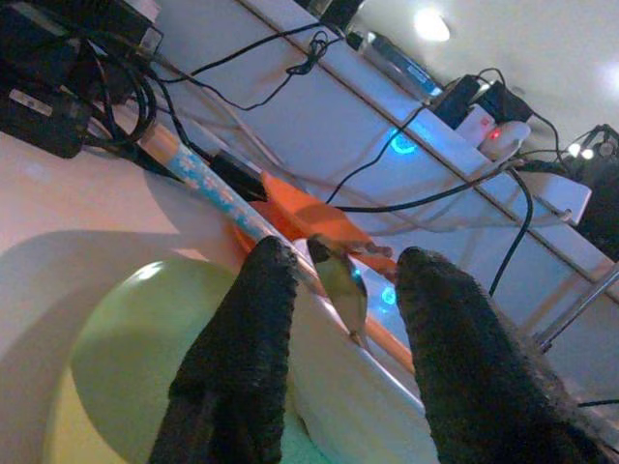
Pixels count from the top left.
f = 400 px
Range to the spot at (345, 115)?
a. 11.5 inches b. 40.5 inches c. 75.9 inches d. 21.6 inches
d.
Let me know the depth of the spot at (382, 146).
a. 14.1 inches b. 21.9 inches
b.
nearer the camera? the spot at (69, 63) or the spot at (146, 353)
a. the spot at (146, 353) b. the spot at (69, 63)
a.
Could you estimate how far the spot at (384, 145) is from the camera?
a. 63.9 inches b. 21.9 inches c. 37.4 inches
b.
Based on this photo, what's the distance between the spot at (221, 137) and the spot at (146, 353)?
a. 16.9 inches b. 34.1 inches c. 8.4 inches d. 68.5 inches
a.
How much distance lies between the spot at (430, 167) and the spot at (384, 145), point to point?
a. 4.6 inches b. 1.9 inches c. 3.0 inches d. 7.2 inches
c.
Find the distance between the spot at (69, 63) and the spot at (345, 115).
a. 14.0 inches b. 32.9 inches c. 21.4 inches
a.
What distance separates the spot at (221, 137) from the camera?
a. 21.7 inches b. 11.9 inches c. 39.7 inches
a.
